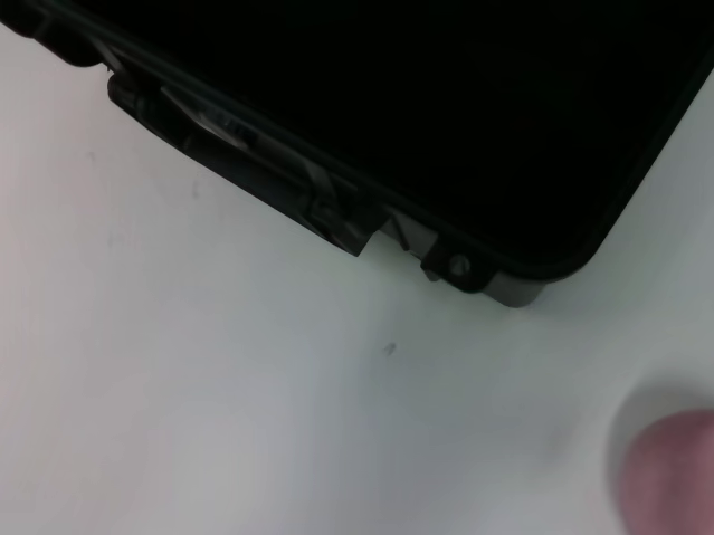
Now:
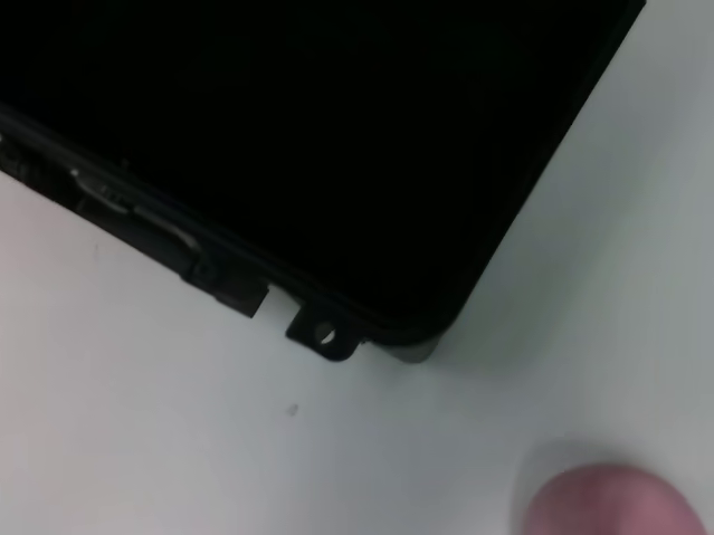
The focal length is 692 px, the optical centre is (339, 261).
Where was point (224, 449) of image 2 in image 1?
[322, 383]
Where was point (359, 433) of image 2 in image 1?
[456, 374]
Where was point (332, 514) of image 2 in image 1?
[428, 449]
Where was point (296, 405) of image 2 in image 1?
[394, 345]
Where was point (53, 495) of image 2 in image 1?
[157, 421]
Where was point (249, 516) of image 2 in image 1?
[347, 448]
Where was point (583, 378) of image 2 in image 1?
[686, 327]
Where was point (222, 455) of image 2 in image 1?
[321, 389]
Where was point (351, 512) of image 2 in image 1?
[447, 448]
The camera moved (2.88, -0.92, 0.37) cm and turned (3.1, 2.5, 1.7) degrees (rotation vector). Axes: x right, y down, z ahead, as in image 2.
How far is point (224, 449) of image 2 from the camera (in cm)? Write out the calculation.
Same point in image 1: (322, 383)
Lens distortion: small
Corrected for the turn = (322, 383) rotated by (-3.1, -2.5, -1.7) degrees = (296, 423)
Shift in x = 296 - 224 = 72 px
Pixels from centre = 296 - 339 = -43 px
Depth = (focal length * move right - pixels from centre * move ahead) / shift = (692 * 2.88 - (-43) * 0.37) / 72 = (1992.96 - (-15.91)) / 72 = 2008.87 / 72 = 27.9 cm
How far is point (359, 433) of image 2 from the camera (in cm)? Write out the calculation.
Same point in image 1: (456, 374)
Lens distortion: small
Corrected for the turn = (456, 374) rotated by (-3.1, -2.5, -1.7) degrees = (430, 409)
Shift in x = 430 - 359 = 71 px
Pixels from centre = 430 - 339 = 91 px
Depth = (focal length * move right - pixels from centre * move ahead) / shift = (692 * 2.88 - 91 * 0.37) / 71 = (1992.96 - 33.67) / 71 = 1959.29 / 71 = 27.6 cm
